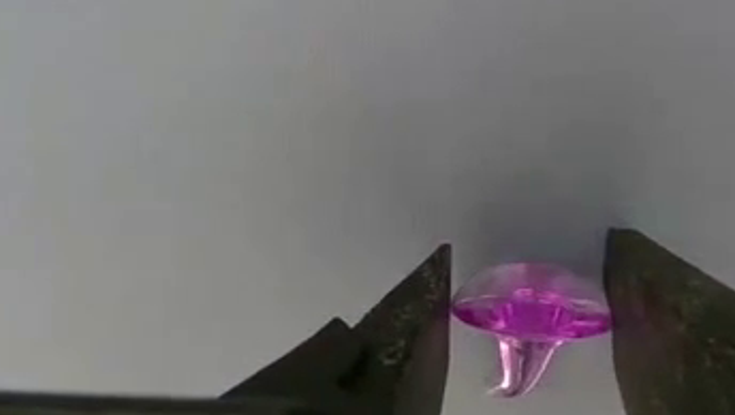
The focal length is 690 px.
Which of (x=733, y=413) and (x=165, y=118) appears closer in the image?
(x=733, y=413)

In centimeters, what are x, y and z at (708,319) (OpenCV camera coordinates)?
(3.7, 1.2, 7.2)

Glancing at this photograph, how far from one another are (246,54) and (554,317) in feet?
0.199

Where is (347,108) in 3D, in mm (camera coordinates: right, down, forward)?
(-3, -15, 105)

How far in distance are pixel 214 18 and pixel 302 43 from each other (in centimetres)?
1.4

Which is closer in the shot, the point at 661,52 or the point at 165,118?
the point at 661,52

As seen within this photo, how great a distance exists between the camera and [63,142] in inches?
4.65

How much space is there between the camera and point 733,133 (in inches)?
3.68

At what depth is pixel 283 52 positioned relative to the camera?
0.344ft

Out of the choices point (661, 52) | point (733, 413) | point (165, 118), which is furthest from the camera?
point (165, 118)

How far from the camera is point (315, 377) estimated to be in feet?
0.211

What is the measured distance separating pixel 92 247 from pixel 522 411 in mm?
77

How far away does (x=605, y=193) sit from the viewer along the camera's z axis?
101mm

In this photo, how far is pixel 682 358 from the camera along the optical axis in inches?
2.93

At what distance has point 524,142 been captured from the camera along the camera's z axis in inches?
3.97

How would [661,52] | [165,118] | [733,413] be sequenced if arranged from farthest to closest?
[165,118]
[661,52]
[733,413]

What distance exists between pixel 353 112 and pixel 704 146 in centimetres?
5.2

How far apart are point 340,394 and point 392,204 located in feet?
0.167

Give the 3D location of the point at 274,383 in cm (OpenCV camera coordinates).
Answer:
(-0.8, 1.5, 6.4)

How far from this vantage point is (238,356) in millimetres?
124

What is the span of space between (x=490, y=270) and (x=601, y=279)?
1.7 cm

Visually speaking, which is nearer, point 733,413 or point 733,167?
point 733,413

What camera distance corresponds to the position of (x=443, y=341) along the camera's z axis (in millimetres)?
88
